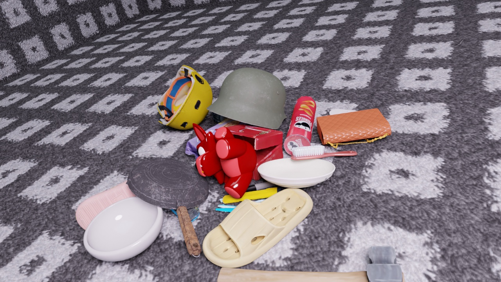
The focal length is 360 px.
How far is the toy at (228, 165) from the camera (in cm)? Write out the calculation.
Edges: (192, 124), (255, 167)
True size ≈ 18.8 cm
Size in the image = √((255 − 192)² + (167 − 124)²) = 76 px
Distance = focal length × true size ÷ size in the image = 360 × 18.8 ÷ 76 = 89.1 cm
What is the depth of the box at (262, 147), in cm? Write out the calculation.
Edges: (221, 127), (283, 156)
True size ≈ 18.7 cm
Size in the image = √((283 − 221)² + (156 − 127)²) = 68 px
Distance = focal length × true size ÷ size in the image = 360 × 18.7 ÷ 68 = 99.0 cm
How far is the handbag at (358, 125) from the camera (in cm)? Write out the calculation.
Edges: (317, 132), (388, 122)
True size ≈ 19.4 cm
Size in the image = √((388 − 317)² + (132 − 122)²) = 72 px
Distance = focal length × true size ÷ size in the image = 360 × 19.4 ÷ 72 = 97.0 cm
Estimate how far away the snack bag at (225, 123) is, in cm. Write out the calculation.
Edges: (186, 154), (229, 119)
True size ≈ 16.7 cm
Size in the image = √((229 − 186)² + (154 − 119)²) = 55 px
Distance = focal length × true size ÷ size in the image = 360 × 16.7 ÷ 55 = 109.3 cm
